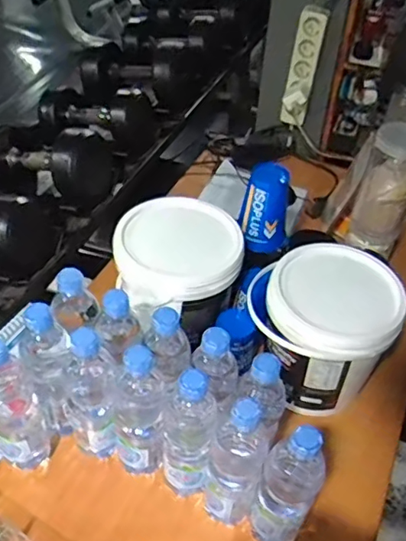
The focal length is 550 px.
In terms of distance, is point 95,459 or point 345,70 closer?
point 95,459

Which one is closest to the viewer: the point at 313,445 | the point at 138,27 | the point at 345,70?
the point at 313,445

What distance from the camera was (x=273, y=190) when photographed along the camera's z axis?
0.869 metres

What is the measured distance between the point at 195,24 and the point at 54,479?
1492mm

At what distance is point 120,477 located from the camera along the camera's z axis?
75.3cm

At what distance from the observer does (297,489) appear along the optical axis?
0.566 m

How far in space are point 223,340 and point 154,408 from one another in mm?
127

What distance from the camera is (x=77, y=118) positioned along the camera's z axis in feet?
4.354

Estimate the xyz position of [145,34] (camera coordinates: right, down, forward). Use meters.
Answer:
(-0.169, -0.694, 1.719)

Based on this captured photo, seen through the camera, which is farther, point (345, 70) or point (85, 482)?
point (345, 70)

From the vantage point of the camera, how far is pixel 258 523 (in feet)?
2.143

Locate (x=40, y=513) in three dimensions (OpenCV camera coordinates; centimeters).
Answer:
(-22.2, 33.1, 71.8)

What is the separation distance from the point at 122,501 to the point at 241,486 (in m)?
0.176

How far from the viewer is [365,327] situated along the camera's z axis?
0.778 metres

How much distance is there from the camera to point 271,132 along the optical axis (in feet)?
5.159

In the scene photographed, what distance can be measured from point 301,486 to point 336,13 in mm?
1260

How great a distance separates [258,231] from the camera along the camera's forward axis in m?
0.889

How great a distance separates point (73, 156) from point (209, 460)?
665 millimetres

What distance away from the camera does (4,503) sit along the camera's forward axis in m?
0.724

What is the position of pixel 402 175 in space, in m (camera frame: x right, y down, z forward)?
(0.351, -0.164, 0.980)

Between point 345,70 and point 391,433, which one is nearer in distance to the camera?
point 391,433

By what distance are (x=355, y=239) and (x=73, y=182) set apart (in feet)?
1.844

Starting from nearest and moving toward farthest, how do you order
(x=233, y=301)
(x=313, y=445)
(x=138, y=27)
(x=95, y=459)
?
(x=313, y=445), (x=95, y=459), (x=233, y=301), (x=138, y=27)
